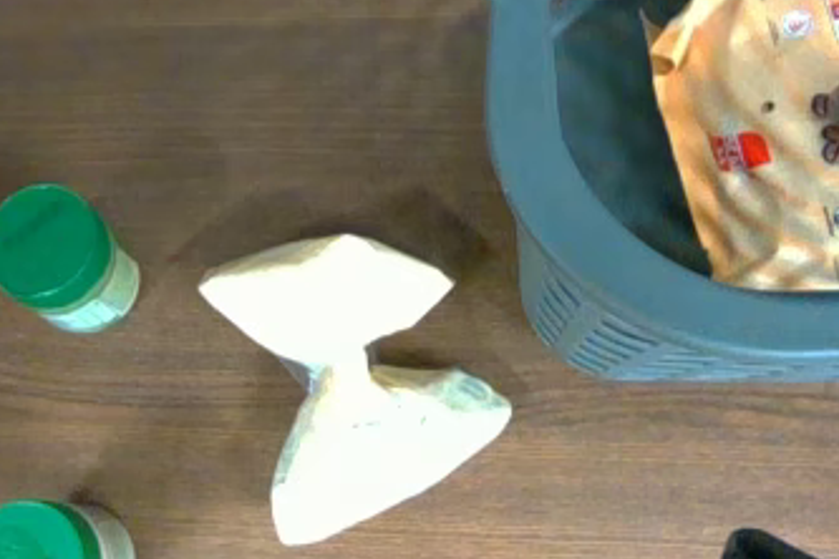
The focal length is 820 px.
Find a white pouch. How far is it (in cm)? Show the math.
Position in the image: (326, 293)
Endpoints: (317, 239), (404, 499)
Size in the image = √((404 − 317)² + (499 − 239)²) = 274 px
True size ≈ 14.6 cm
Distance = focal length × true size / size in the image = 820 × 14.6 / 274 = 43.7 cm
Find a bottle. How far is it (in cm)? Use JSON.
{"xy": [56, 263], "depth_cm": 43.9}
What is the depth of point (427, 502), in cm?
46.0
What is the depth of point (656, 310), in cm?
20.2
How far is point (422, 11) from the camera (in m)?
0.554
